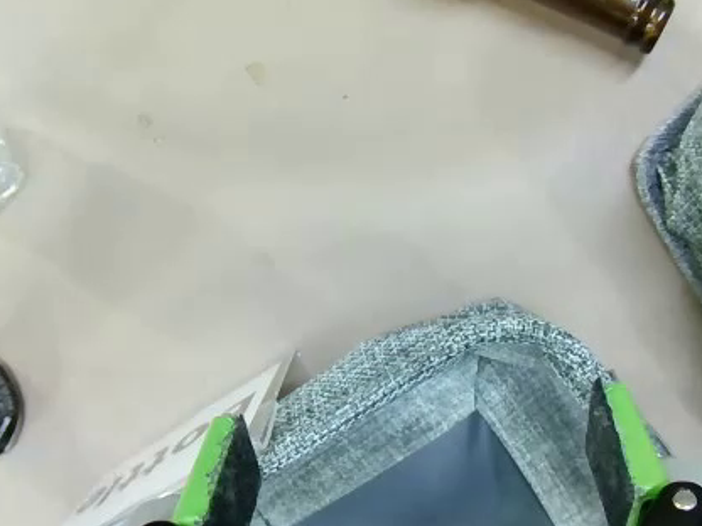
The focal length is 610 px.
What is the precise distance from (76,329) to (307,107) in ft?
0.51

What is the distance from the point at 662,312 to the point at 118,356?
9.47 inches

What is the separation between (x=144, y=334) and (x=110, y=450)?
0.06 m

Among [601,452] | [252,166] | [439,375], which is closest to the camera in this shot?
[601,452]

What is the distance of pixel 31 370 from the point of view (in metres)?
0.28

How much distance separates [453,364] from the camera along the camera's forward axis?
0.728ft

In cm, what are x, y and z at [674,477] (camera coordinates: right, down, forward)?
(6.0, 3.9, 9.8)

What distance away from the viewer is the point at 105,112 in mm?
283

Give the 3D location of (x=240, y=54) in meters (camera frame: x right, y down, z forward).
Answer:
(-0.050, -0.097, 0.269)

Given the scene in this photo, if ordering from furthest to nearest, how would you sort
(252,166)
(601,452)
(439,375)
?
(252,166) > (439,375) > (601,452)

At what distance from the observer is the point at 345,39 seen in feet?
0.85

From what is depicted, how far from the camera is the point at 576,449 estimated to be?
217 millimetres

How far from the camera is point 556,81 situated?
9.42 inches

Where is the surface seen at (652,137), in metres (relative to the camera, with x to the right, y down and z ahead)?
(0.125, -0.051, 0.228)

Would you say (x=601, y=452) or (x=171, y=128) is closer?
(x=601, y=452)

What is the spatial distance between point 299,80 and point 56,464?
0.738 feet

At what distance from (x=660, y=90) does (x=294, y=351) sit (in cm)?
19.2

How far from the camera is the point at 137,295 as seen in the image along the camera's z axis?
0.27 m

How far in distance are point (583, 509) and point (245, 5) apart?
0.875 feet

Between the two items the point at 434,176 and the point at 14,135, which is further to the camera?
the point at 14,135

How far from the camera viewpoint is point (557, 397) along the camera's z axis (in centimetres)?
21.9

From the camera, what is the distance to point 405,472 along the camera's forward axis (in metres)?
0.23
